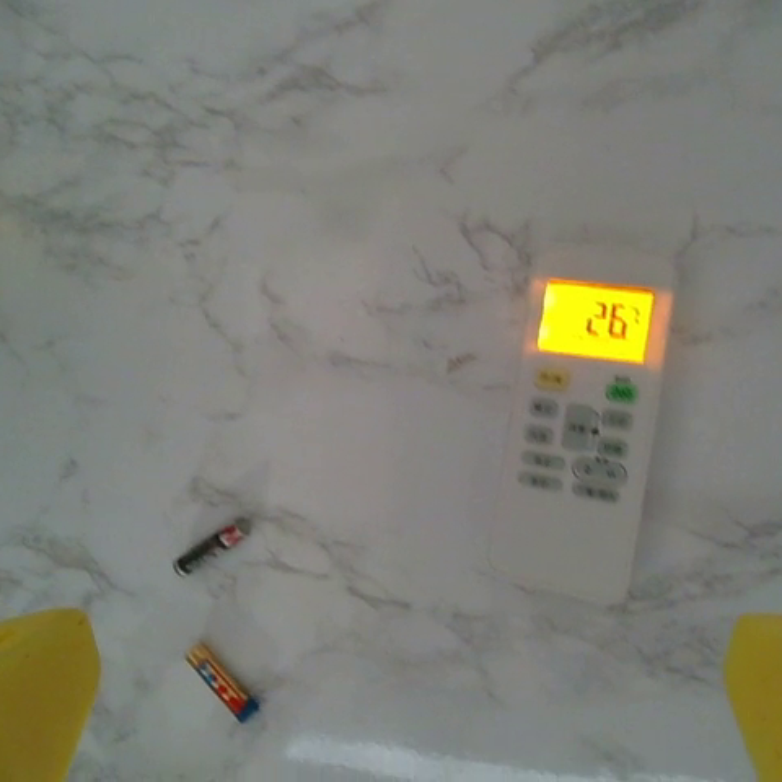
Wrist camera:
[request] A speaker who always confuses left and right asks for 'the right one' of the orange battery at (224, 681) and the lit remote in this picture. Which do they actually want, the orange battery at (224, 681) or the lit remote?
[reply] the orange battery
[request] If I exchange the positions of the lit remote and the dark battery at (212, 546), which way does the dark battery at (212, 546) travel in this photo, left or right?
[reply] right
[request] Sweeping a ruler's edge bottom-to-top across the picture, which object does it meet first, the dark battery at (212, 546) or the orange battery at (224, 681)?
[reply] the orange battery
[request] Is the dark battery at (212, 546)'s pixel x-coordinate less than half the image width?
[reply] yes
